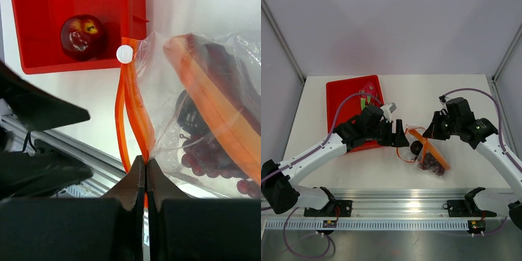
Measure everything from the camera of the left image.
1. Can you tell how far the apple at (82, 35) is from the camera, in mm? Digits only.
362
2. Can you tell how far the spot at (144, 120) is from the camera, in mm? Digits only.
133
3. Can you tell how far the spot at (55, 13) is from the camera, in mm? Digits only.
481
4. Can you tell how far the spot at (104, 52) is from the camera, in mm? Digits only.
414
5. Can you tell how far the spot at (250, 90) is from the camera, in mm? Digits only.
249
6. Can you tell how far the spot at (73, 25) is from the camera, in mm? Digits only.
358
